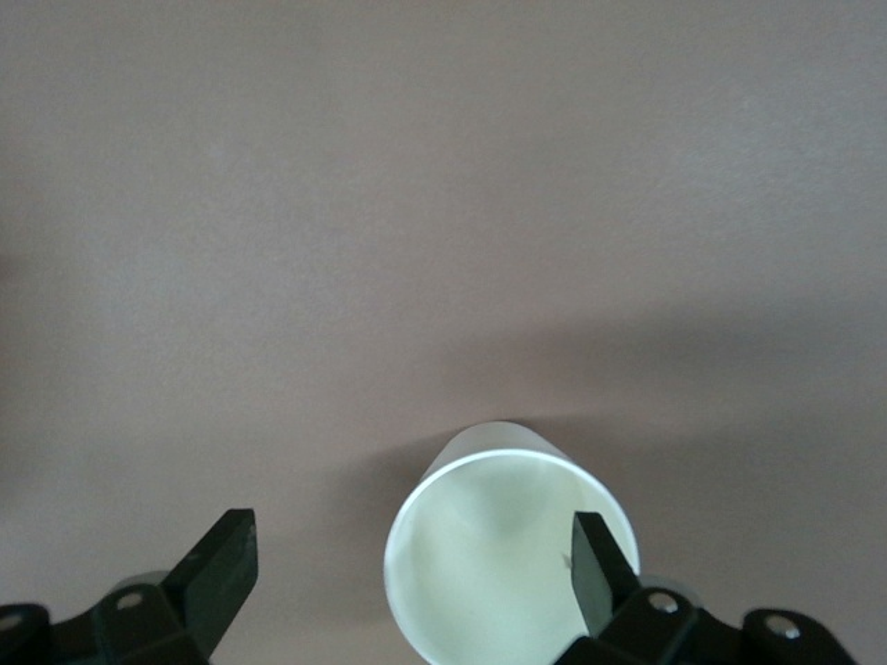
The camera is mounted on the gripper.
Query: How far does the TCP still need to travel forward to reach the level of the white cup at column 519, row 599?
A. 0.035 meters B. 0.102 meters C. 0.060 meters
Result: A
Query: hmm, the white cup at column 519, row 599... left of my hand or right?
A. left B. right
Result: B
